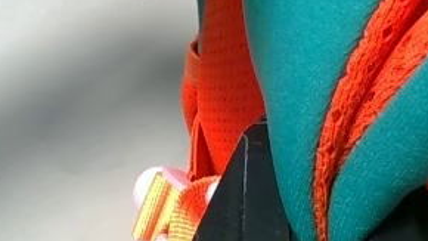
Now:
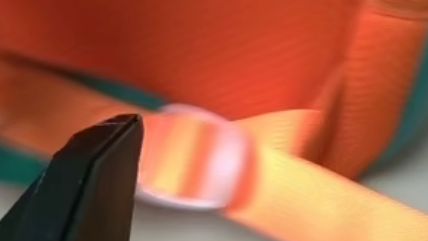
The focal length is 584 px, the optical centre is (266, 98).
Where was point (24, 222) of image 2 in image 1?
on the gripper
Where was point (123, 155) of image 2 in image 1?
on the gripper
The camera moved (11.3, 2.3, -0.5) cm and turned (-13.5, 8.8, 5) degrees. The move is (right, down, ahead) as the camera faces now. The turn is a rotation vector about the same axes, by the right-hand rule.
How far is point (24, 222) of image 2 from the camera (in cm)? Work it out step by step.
Same point in image 1: it moves with the camera, so can't triangulate
Depth ≈ 8.5 cm
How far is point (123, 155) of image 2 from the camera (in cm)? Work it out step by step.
Same point in image 1: it moves with the camera, so can't triangulate
Depth ≈ 11.1 cm
